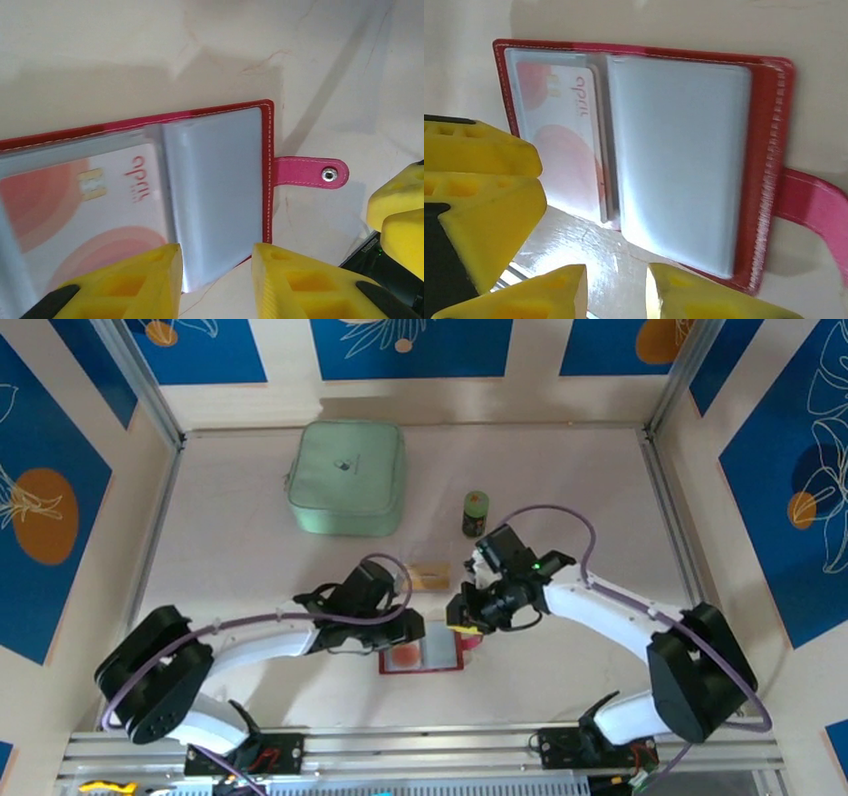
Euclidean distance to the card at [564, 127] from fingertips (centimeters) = 10.8
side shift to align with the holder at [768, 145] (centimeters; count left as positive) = -5.3
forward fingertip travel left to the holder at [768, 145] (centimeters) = 4.5
